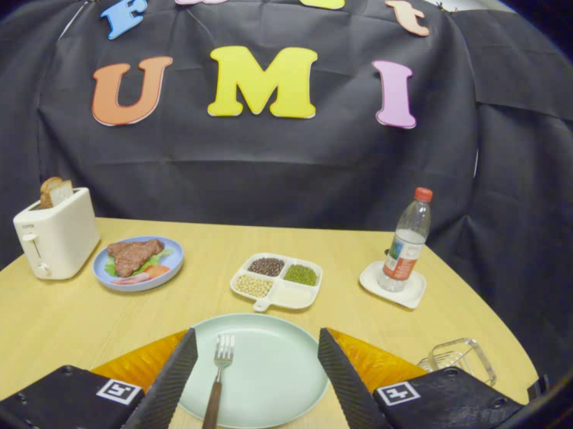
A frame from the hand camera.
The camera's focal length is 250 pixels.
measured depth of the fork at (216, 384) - 203 millimeters.
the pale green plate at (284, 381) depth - 234 millimeters.
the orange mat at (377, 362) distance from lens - 91 millimeters.
